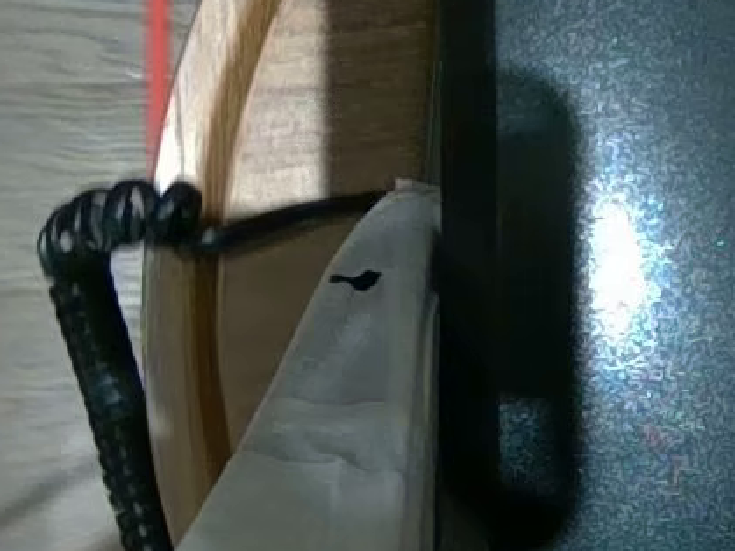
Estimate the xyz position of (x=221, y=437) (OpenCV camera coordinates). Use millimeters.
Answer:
(-31, 37, 260)

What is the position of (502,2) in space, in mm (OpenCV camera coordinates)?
(12, -23, 95)

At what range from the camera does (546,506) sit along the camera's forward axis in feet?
0.299

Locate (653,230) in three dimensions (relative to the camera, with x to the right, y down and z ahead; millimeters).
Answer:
(24, -4, 93)

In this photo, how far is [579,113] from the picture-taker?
0.094 metres

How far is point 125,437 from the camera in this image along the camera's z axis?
0.253 metres

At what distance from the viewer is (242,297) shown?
0.858 feet

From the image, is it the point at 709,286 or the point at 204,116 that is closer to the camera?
the point at 709,286

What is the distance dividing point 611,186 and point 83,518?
0.801 metres

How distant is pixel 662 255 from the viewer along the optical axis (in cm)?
9.2

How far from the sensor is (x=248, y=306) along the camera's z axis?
26.2cm

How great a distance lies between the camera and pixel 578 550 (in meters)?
0.091

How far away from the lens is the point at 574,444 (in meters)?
0.091

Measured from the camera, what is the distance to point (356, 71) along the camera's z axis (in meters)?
0.267

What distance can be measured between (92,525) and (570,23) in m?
0.798

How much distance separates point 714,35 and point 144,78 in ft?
2.618

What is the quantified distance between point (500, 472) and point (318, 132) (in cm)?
18.3

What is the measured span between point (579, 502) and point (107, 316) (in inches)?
6.87
